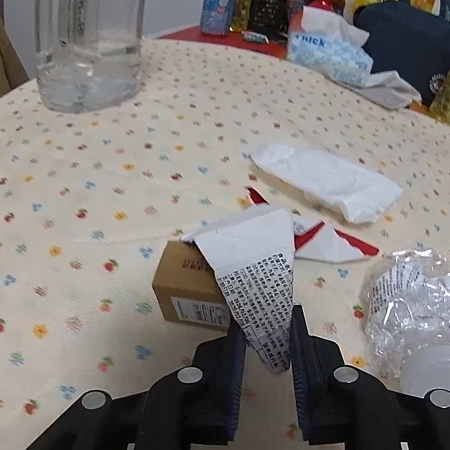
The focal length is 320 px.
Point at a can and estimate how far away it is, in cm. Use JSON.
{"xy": [219, 8], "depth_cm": 49.5}
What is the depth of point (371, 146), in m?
0.32
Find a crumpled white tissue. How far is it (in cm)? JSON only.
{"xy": [331, 179], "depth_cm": 21.7}
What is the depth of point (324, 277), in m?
0.18
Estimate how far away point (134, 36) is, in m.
0.25
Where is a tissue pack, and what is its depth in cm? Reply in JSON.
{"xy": [328, 52], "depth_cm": 43.0}
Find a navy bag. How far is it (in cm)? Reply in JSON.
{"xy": [410, 42], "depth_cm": 46.7}
